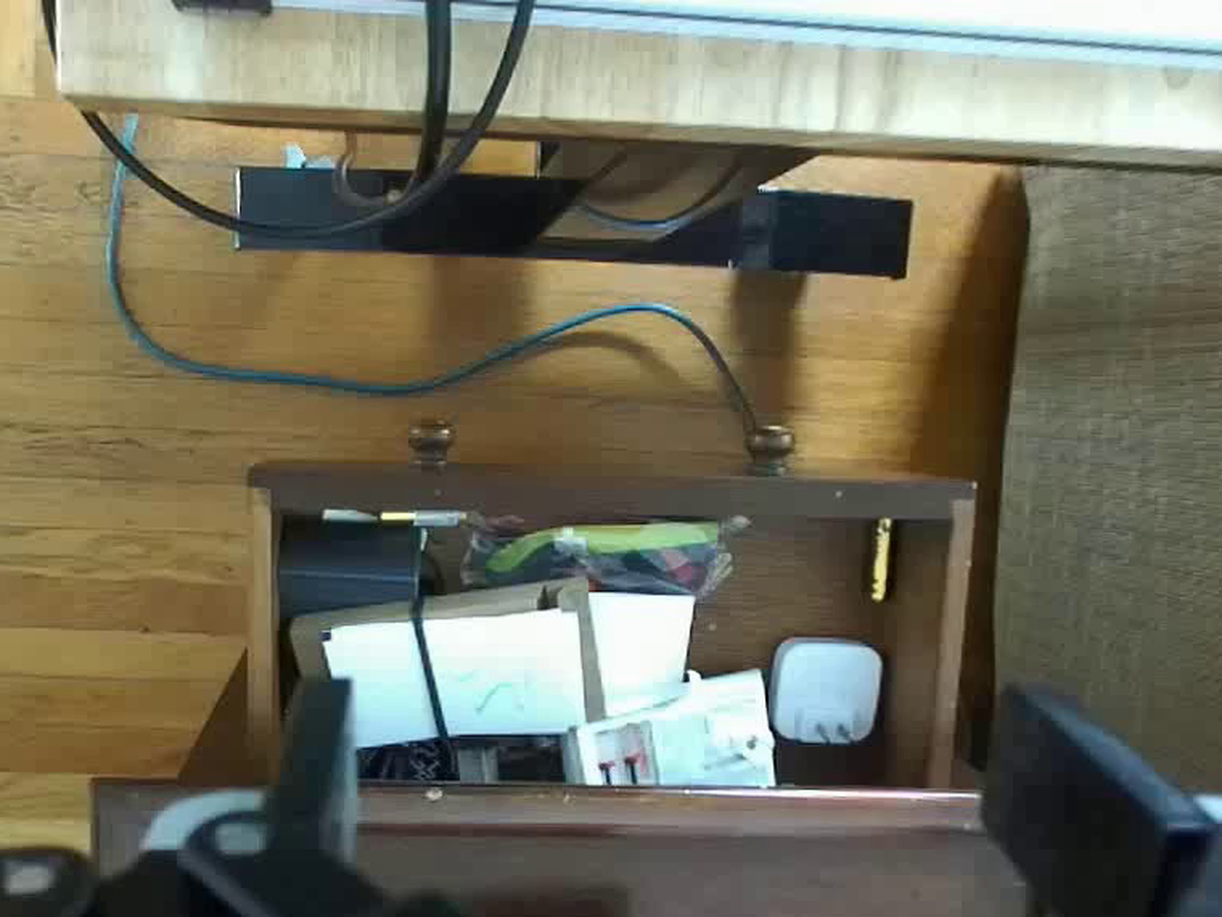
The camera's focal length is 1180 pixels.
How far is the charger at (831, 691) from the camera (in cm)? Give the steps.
Real span ≈ 6.6 cm
Opposite edges: (767, 689), (881, 693)
Span in the image = √((881 − 767)² + (693 − 689)²) = 114 px
Depth = focal length × real span / span in the image = 1180 × 6.6 / 114 = 68.3 cm
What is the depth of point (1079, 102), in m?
0.483
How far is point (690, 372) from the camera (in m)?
1.214
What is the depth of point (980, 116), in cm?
48.2
